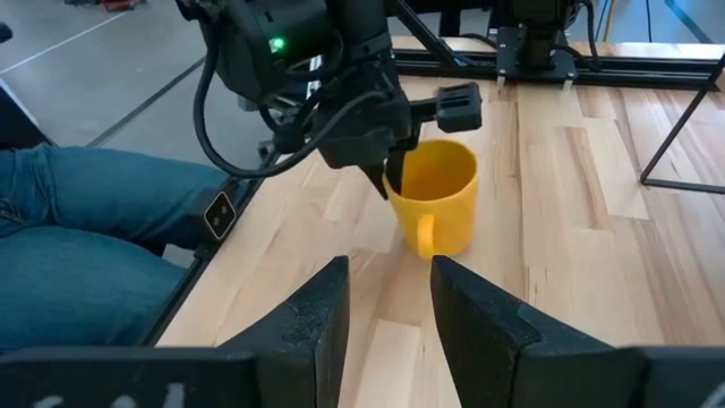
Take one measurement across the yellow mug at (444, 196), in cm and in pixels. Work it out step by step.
Physical size ≈ 7.6 cm
Endpoints: (393, 206), (477, 190)
Apparent size = sqrt((477 - 393)^2 + (206 - 190)^2) = 86 px
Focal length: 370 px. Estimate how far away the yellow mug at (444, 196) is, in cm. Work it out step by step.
Depth = focal length * physical size / apparent size = 370 * 7.6 / 86 = 32.7 cm
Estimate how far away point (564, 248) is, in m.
0.39
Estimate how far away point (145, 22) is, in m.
3.55
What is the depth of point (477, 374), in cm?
7.5
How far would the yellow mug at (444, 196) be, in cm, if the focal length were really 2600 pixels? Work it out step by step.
Depth = focal length * physical size / apparent size = 2600 * 7.6 / 86 = 229.8 cm
